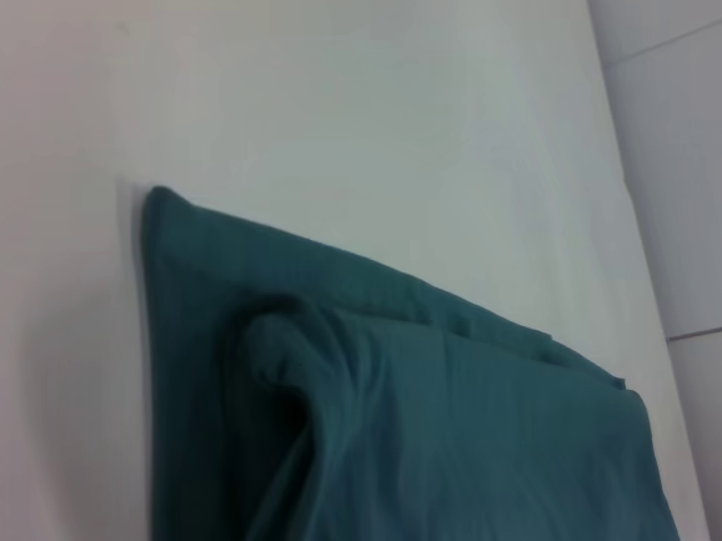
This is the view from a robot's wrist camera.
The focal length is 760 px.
How much depth separates the white table at column 325, row 85 from the surface at column 718, row 314 (mm)? Reply in plain English.
It's 583 mm deeper.
Depth comparison between the surface at column 707, row 476 and the surface at column 140, row 218: which is farther? Reply in plain English.
The surface at column 707, row 476 is the farther one.
how far apart the white table at column 325, row 85 and the surface at column 244, row 344
Answer in mm. Reply in plain English.
Roughly 152 mm.
What is the depth value of the surface at column 244, row 344 (mm)? Reply in plain English.
Maybe 235 mm.
Please give distance of the surface at column 718, row 377 from the surface at column 718, row 314. Answer in mm. Reply in plain English.
Roughly 75 mm.
Report the point-to-point distance between the surface at column 681, row 362 and the surface at column 707, row 476. Answer in mm. Reply in plain English.
Around 133 mm.
